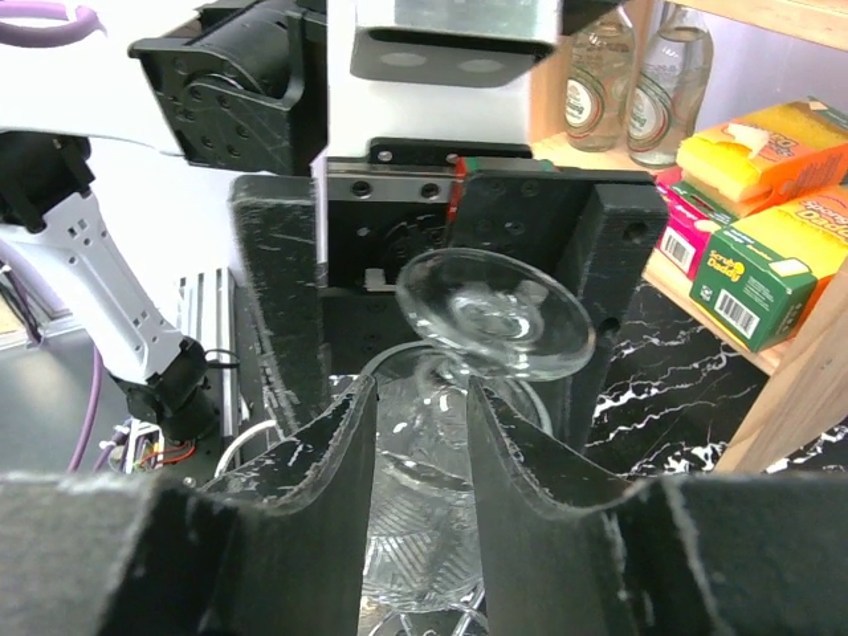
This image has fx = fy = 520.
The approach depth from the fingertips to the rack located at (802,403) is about 139 mm.
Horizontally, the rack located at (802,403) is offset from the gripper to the right.
